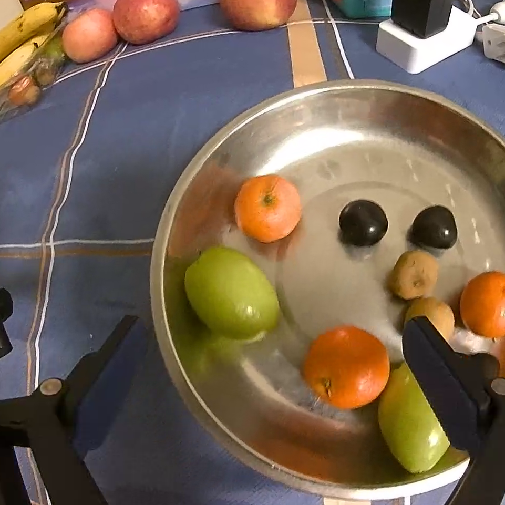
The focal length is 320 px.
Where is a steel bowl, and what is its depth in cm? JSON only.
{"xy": [399, 146], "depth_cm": 20.0}
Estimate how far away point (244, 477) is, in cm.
13.2
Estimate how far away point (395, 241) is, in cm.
17.9
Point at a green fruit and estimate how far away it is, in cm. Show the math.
Position in the image: (232, 296)
Opposite edges: (196, 260), (266, 330)
Span in the image = sqrt((266 - 196)^2 + (330 - 260)^2) = 99 px
True span: about 4.8 cm
Depth = focal length * true span / span in the image = 320 * 4.8 / 99 = 15.5 cm
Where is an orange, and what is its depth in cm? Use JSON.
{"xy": [346, 362], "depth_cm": 12.4}
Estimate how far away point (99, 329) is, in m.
0.17
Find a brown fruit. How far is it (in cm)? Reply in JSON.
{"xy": [413, 277], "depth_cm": 14.8}
